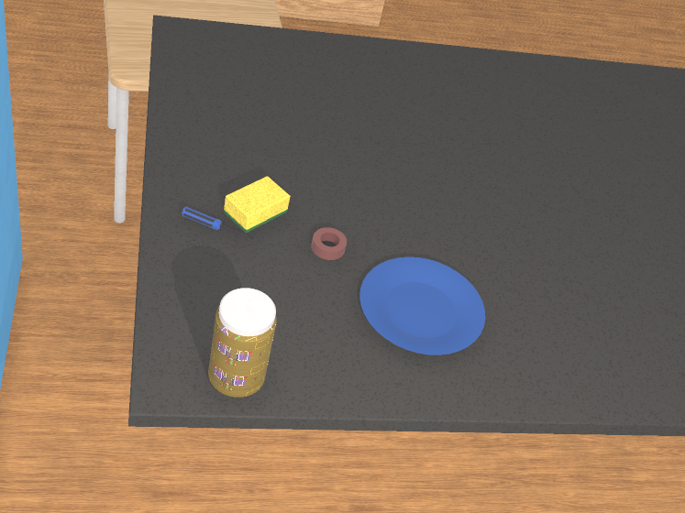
The estimated distance from the plate at (422, 306) to the sponge at (256, 203) is 1.0 feet.
Between the spot at pixel (173, 60) and the plate at (422, 306), the one that lies farther from the camera is the spot at pixel (173, 60).
Between the screwdriver at (209, 221) and the spot at pixel (256, 319), the lens is nearest to the spot at pixel (256, 319).
Measured in 3D, the distance from the spot at pixel (256, 319) to the screwdriver at (209, 221) is 1.1 feet.
Measured in 3D, the distance from the spot at pixel (253, 143) to the spot at pixel (63, 467) is 2.7 feet.
Of the two, the spot at pixel (212, 376) and the sponge at (256, 203), the farther is the sponge at (256, 203).
The estimated distance from the spot at pixel (173, 60) to the spot at pixel (289, 327) is 2.2 feet.
From where the picture was taken, the spot at pixel (384, 267) is about 5.1 feet away.
